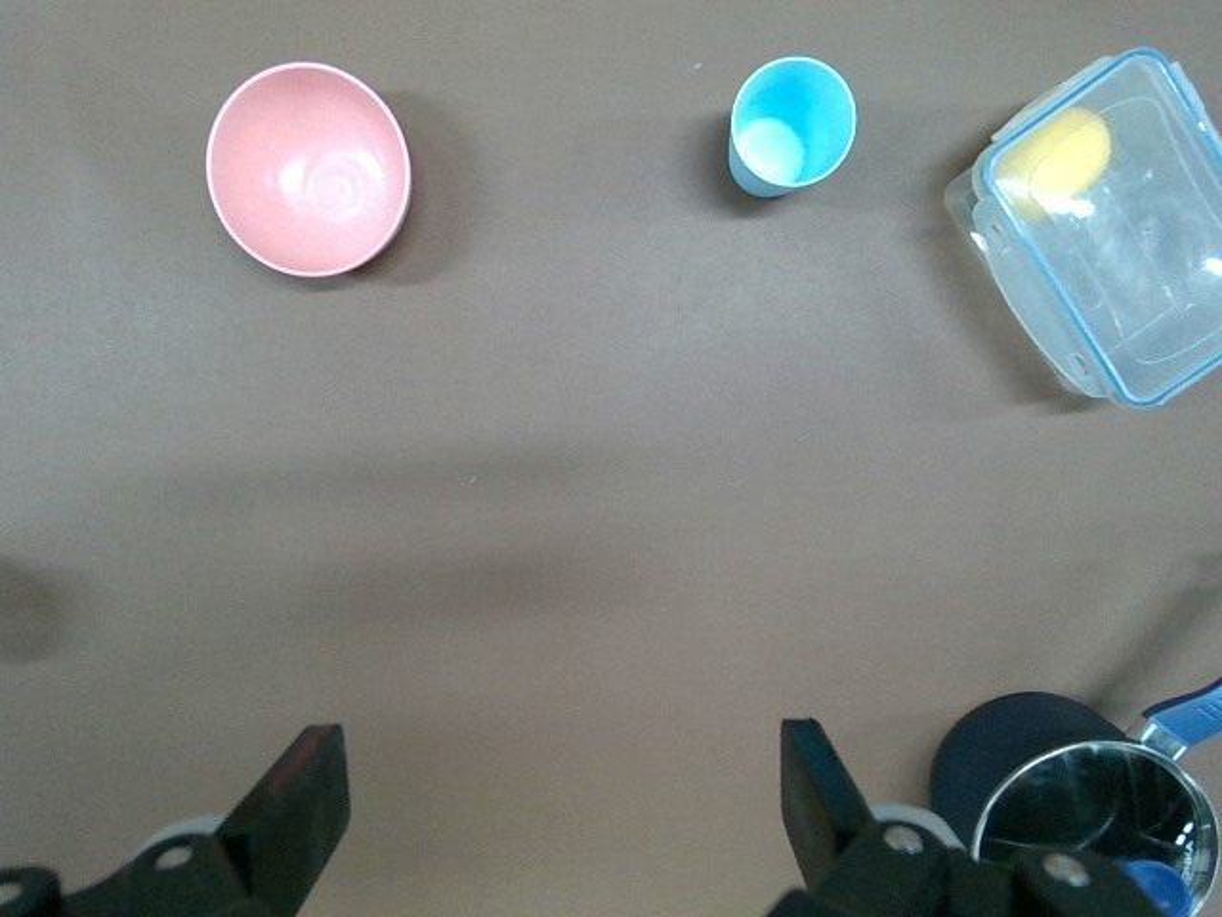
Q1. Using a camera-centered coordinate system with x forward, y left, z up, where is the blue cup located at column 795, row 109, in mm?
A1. (497, -121, 238)

